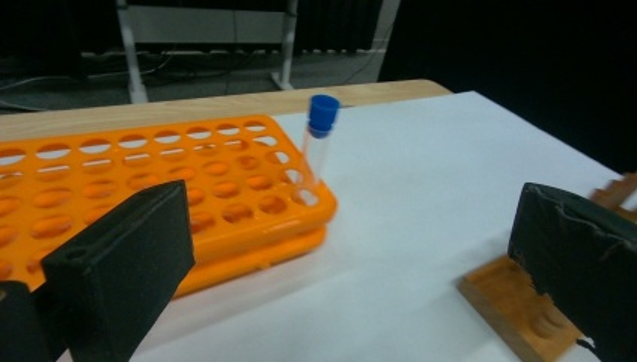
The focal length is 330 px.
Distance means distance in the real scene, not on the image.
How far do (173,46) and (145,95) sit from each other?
1.999 ft

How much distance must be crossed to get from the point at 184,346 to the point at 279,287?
0.209ft

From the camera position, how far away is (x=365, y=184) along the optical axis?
1.033 feet

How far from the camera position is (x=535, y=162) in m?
0.411

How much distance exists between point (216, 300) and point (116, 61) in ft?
6.721

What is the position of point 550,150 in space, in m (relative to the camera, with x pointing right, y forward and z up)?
(0.318, 0.444, 0.042)

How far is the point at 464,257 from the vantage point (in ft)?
0.871

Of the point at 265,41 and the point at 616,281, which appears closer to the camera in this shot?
the point at 616,281

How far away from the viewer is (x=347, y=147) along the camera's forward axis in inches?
14.23

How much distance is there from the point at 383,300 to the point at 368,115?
26.6 centimetres

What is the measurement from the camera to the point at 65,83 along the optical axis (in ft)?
5.048

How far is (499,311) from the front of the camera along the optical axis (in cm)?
21.2

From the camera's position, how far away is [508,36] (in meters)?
0.993

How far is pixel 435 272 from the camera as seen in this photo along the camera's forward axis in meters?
0.247

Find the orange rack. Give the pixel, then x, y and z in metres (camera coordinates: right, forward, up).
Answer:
(232, 231), at (-0.048, 0.184, -0.028)

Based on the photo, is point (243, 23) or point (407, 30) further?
point (243, 23)

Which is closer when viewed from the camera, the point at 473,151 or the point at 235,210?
the point at 235,210

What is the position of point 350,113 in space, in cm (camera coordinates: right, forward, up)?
(4.1, 42.3, 8.6)

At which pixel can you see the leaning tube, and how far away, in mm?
(316, 147), 186 mm
